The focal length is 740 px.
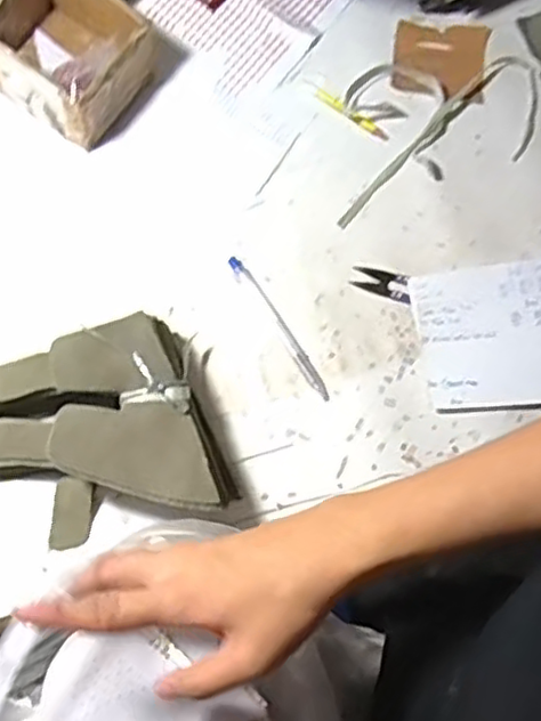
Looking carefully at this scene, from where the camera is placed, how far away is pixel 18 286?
629mm

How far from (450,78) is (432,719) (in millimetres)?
566

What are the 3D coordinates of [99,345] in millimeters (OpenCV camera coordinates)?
(-125, -11, 535)

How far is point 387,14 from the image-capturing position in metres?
0.750

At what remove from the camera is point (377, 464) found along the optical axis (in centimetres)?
59.0

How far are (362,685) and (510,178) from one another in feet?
1.497

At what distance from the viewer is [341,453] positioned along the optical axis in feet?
1.944

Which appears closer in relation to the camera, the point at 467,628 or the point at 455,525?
the point at 455,525

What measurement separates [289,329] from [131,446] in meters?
0.177

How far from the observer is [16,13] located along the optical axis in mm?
701

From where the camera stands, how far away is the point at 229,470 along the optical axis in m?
0.574

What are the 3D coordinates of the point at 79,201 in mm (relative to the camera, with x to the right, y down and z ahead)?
(-170, -139, 668)

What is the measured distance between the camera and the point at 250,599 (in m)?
0.374

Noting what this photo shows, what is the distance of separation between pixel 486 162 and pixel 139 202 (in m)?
0.308

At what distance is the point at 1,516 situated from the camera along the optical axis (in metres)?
0.556

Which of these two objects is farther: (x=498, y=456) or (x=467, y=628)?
(x=467, y=628)

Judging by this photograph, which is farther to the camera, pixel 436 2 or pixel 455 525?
pixel 436 2

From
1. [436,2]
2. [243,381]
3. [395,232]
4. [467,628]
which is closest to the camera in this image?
[467,628]

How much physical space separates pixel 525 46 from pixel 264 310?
0.355 metres

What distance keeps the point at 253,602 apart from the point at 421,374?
11.77 inches

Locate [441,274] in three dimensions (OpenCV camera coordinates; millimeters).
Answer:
(142, -69, 655)

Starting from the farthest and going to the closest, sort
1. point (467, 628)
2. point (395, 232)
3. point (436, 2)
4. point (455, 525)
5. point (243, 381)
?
point (436, 2)
point (395, 232)
point (243, 381)
point (467, 628)
point (455, 525)

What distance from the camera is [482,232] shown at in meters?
0.677
